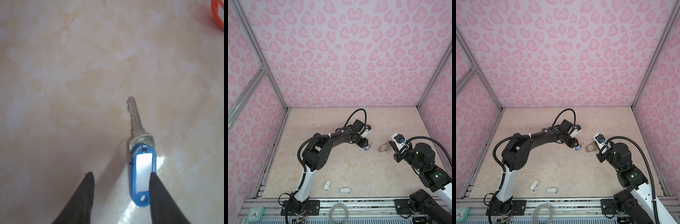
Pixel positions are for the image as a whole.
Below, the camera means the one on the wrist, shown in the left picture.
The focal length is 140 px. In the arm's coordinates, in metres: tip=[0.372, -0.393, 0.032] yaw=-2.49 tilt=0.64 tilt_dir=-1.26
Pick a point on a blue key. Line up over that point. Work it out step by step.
Blue key: at (142, 176)
Where the gripper would land: (112, 170)
Error right in the image ≈ 0.025 m
Error up in the image ≈ -0.005 m
Image right, in the arm's axes = (cos(yaw), sin(yaw)) = (cos(-2.49), sin(-2.49)) = (-0.795, -0.606)
Image up, in the arm's axes = (-sin(yaw), cos(yaw)) = (0.606, -0.795)
Move = error right × image right + error up × image up = 0.025 × (-0.795, -0.606) + (-0.005) × (0.606, -0.795) = (-0.023, -0.011) m
New position = tip + move = (0.372, -0.393) + (-0.023, -0.011) = (0.349, -0.404) m
Length of the move = √((-0.023)² + (-0.011)²) = 0.025 m
Already lined up (within 0.02 m)? 0.025 ≥ 0.02, so no
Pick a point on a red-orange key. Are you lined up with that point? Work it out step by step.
Red-orange key: at (219, 14)
Where the gripper would land: (112, 170)
Error right in the image ≈ 0.111 m
Error up in the image ≈ 0.142 m
Image right, in the arm's axes = (cos(yaw), sin(yaw)) = (cos(-2.49), sin(-2.49)) = (-0.795, -0.606)
Image up, in the arm's axes = (-sin(yaw), cos(yaw)) = (0.606, -0.795)
Move = error right × image right + error up × image up = 0.111 × (-0.795, -0.606) + 0.142 × (0.606, -0.795) = (-0.002, -0.180) m
New position = tip + move = (0.372, -0.393) + (-0.002, -0.180) = (0.370, -0.573) m
Length of the move = √((-0.002)² + (-0.180)²) = 0.180 m
Lined up (within 0.02 m)? 0.180 ≥ 0.02, so no
